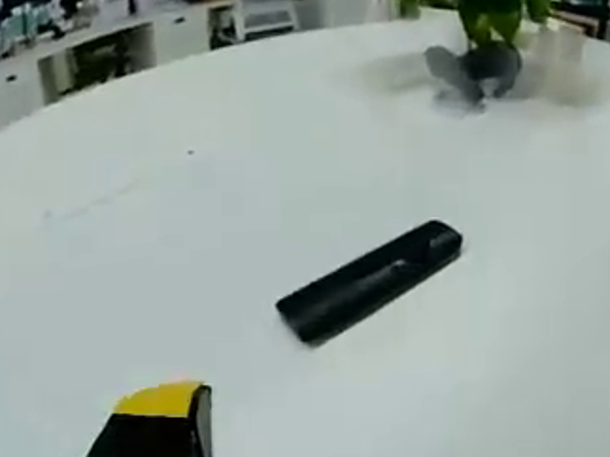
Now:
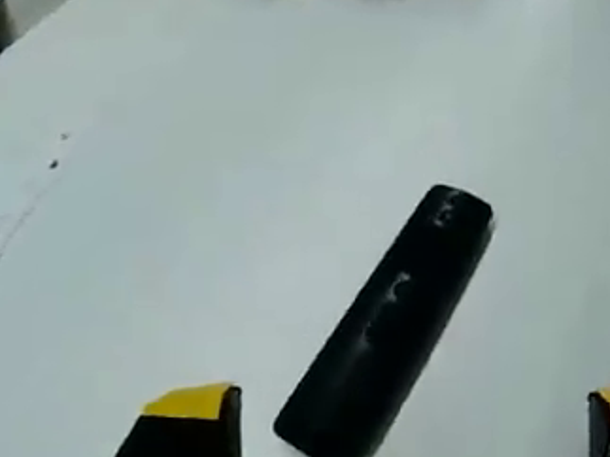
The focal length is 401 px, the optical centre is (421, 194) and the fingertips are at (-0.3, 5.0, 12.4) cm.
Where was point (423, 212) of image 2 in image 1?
[421, 231]
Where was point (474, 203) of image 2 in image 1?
[454, 234]
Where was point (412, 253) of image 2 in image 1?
[405, 249]
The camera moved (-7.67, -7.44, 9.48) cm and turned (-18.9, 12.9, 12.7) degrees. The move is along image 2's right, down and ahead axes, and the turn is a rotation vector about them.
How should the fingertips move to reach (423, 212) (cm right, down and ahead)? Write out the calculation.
In image 1: (421, 231)
Lens distortion: small
With the camera's turn undone = (421, 231) rotated by (18.9, -12.9, -12.7) degrees = (321, 106)
Parallax in y = 106 - 212 = -106 px
Pixels from centre = 106 - 194 = -88 px
Depth = (focal length · move down - pixels from centre · move ahead) / parallax = (401 · (-7.44) - (-88) · 9.48) / (-106) = (-2983.44 - (-834.24)) / (-106) = -2149.2 / (-106) = 20.3 cm
Right of the camera = (x - centre x) · depth / focal length = (423 - 421) · 20.3 / 401 = 0.1 cm
Down from the camera = (y - centre y) · depth / focal length = (212 - 194) · 20.3 / 401 = 0.9 cm
Offset = (right, down, depth) - fingertips = (0.1, 0.9, 20.3) - (-0.3, 5.0, 12.4) = (0.4, -4.1, 7.9) cm
Between the fingers? no
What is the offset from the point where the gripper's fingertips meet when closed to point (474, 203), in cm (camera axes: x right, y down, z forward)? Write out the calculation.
In image 1: (454, 234)
Lens distortion: small
With the camera's turn undone = (454, 234) rotated by (18.9, -12.9, -12.7) degrees = (356, 102)
Parallax in x = 356 - 474 = -118 px
Pixels from centre = 356 - 421 = -65 px
Depth = (focal length · move right - pixels from centre · move ahead) / parallax = (401 · (-7.67) - (-65) · 9.48) / (-118) = (-3075.67 - (-616.2)) / (-118) = -2459.47 / (-118) = 20.8 cm
Right of the camera = (x - centre x) · depth / focal length = (474 - 421) · 20.8 / 401 = 2.7 cm
Down from the camera = (y - centre y) · depth / focal length = (203 - 194) · 20.8 / 401 = 0.5 cm
Offset = (right, down, depth) - fingertips = (2.7, 0.5, 20.8) - (-0.3, 5.0, 12.4) = (3.0, -4.5, 8.4) cm
Between the fingers? no
